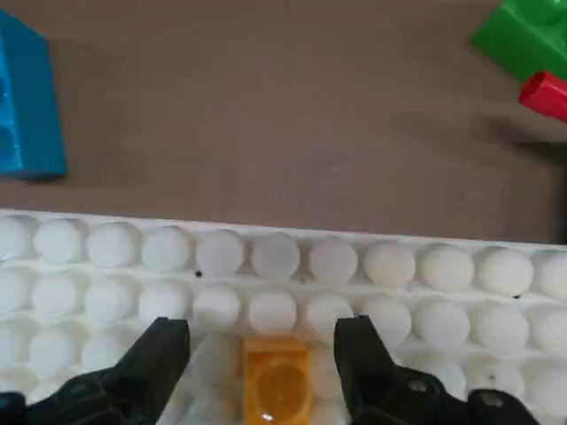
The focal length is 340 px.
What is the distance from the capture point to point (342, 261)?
187 mm

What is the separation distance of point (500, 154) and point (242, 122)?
6.67 inches

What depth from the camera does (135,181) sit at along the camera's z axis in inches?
9.06

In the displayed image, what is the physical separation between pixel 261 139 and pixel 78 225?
12.3cm

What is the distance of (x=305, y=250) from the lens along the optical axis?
0.193 metres

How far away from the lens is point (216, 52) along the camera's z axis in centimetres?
22.7

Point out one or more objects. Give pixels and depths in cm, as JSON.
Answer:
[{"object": "yellow block", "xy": [276, 378], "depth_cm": 15.5}]

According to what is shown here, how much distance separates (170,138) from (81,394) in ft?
0.573

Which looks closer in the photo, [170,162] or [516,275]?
[516,275]

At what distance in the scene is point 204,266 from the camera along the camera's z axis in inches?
7.58

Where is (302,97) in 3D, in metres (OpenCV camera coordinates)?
(0.011, -0.078, 0.225)

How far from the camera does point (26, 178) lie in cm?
22.9

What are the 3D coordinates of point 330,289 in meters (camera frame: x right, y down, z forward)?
(0.025, 0.041, 0.194)

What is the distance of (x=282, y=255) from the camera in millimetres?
189

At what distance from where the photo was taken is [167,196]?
229mm

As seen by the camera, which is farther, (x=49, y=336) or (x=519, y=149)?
(x=519, y=149)

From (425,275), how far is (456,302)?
24 millimetres

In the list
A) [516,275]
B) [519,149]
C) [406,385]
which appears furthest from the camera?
[519,149]
